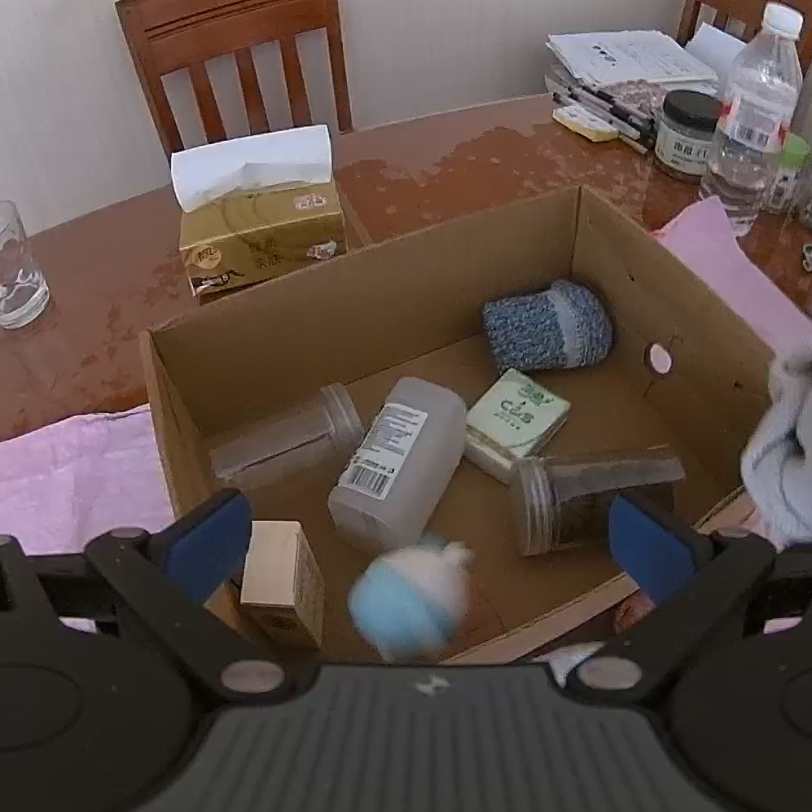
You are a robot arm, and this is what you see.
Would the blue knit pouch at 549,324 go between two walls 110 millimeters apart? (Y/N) Y
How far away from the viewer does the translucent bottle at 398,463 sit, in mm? 293
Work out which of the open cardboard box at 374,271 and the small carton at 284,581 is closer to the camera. small carton
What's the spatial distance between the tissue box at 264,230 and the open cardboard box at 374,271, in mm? 143
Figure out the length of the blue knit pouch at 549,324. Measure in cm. 8.3
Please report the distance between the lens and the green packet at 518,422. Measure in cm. 35.6
